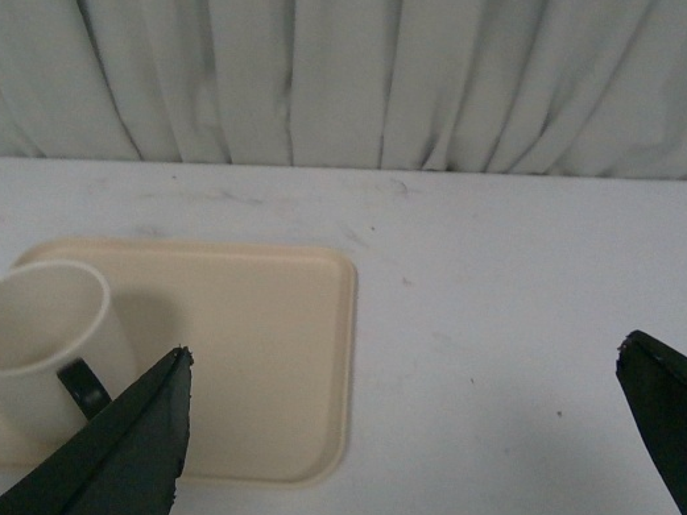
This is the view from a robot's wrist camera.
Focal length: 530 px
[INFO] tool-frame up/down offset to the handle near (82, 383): 15.5 centimeters down
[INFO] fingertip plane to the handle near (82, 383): 13.9 centimeters
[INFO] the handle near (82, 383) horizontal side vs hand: left
